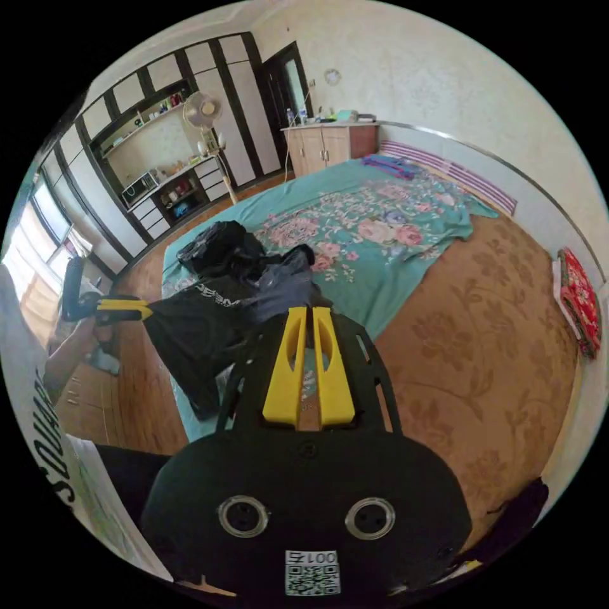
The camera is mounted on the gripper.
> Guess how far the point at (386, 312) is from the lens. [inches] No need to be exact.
It's about 19 in away.
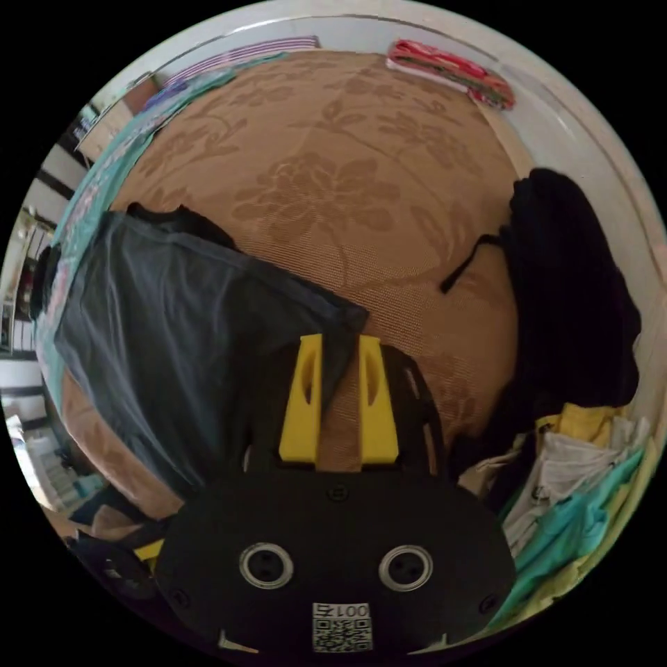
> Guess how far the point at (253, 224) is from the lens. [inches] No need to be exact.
It's about 8 in away.
